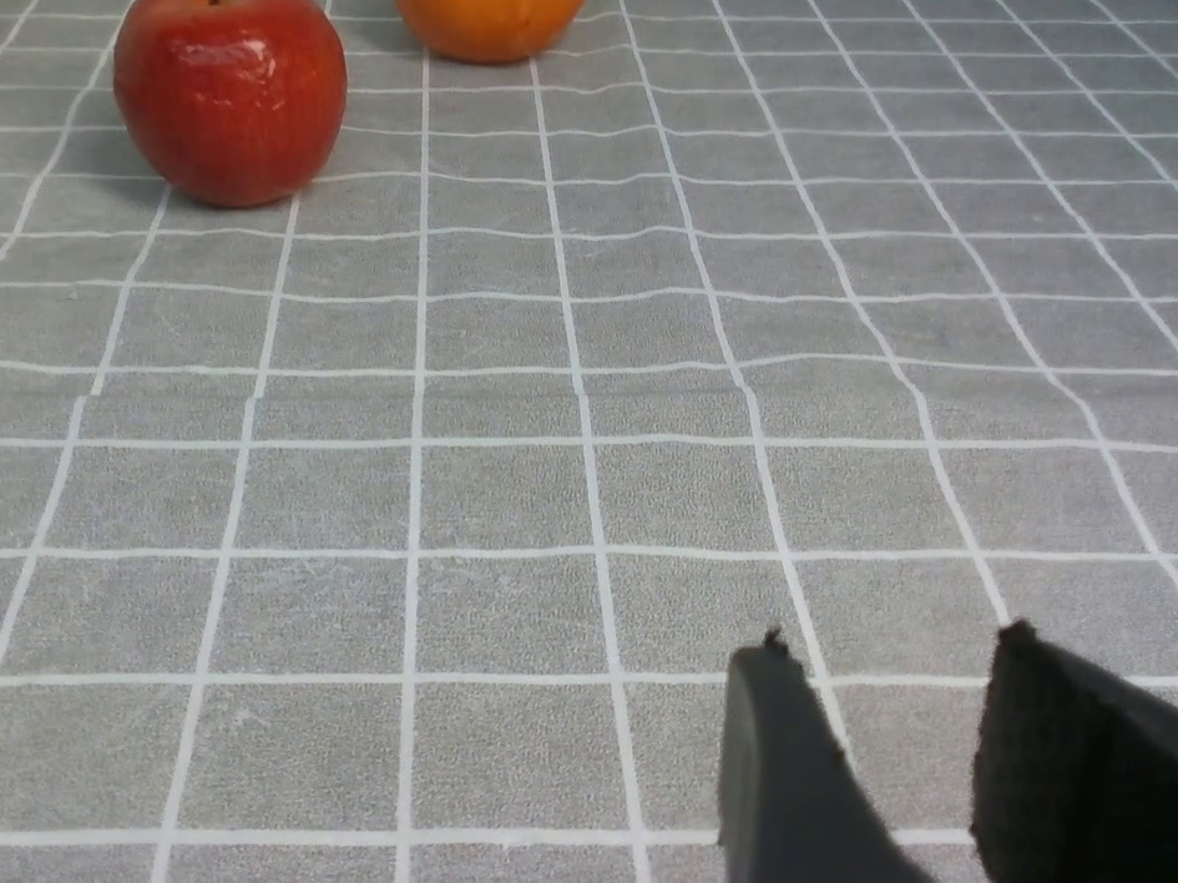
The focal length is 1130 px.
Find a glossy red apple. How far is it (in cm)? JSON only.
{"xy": [229, 49], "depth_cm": 38.7}
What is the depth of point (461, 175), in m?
0.46
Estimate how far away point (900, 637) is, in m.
0.28
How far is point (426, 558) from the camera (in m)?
0.30
